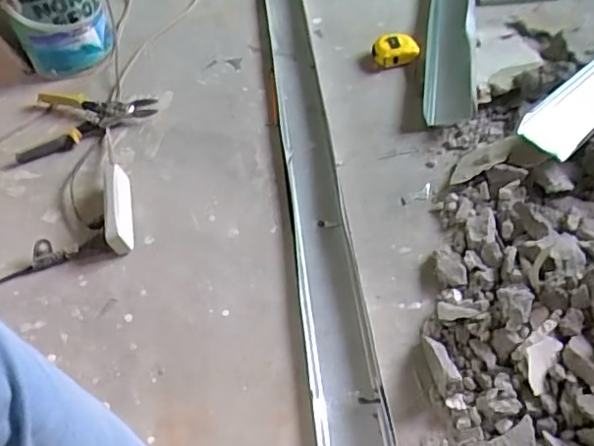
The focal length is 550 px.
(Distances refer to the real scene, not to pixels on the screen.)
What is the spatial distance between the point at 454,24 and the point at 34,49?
79.4 centimetres

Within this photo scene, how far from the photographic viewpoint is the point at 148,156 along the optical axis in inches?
34.25

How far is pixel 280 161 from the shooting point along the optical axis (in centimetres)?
86.3

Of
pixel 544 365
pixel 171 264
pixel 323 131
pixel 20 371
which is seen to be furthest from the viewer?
pixel 323 131

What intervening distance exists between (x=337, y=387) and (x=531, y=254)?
281mm

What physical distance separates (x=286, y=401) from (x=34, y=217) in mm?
483

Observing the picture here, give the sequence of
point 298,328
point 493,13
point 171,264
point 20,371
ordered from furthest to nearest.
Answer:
point 493,13 > point 171,264 > point 298,328 > point 20,371

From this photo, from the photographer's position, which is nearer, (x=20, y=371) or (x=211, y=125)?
(x=20, y=371)

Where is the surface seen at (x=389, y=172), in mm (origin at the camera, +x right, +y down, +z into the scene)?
(137, -75, 818)

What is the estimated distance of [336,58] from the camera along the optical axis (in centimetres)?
103.0

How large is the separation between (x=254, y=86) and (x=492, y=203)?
0.496 metres

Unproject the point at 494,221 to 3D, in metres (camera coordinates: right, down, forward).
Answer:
(0.252, -0.002, 0.703)

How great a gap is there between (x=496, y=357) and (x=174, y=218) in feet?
1.500

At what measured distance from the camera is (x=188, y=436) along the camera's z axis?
58.7cm

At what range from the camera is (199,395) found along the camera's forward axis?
61.5 centimetres

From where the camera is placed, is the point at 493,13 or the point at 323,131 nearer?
the point at 323,131

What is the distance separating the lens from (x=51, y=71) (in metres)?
1.036

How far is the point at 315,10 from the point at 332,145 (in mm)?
464

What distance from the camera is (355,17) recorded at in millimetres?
1191

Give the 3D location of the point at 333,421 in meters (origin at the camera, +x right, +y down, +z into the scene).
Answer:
(0.039, 0.215, 0.594)

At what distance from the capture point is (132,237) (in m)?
0.768

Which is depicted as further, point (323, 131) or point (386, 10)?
point (386, 10)

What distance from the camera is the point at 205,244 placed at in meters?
0.755
